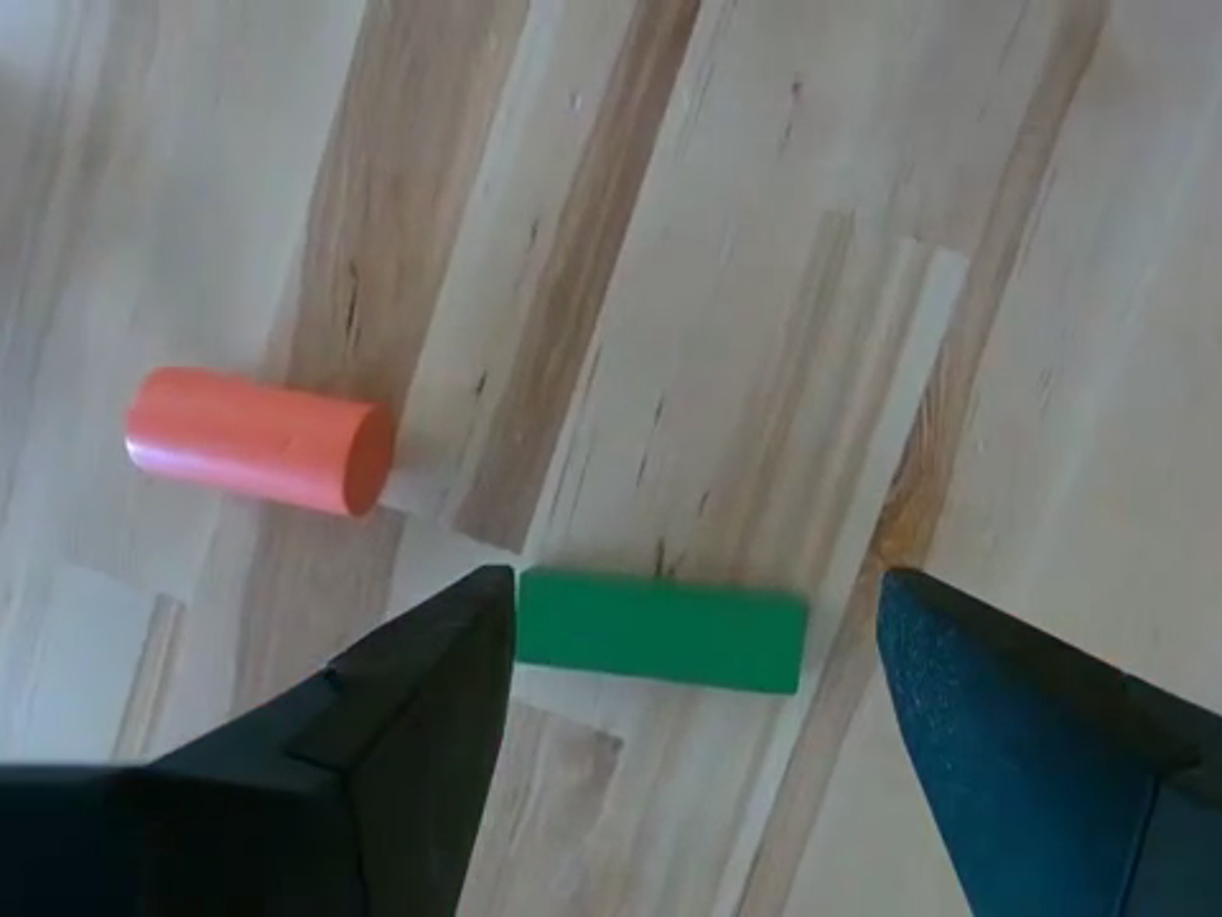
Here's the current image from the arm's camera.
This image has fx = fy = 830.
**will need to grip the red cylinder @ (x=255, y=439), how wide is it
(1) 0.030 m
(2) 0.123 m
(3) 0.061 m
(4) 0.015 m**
1

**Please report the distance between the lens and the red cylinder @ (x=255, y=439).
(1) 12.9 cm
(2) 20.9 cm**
2

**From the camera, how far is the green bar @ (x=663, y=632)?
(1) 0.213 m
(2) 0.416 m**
1

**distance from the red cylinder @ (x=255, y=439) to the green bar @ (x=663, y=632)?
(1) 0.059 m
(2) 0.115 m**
2

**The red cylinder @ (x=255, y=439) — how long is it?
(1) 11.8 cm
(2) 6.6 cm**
2

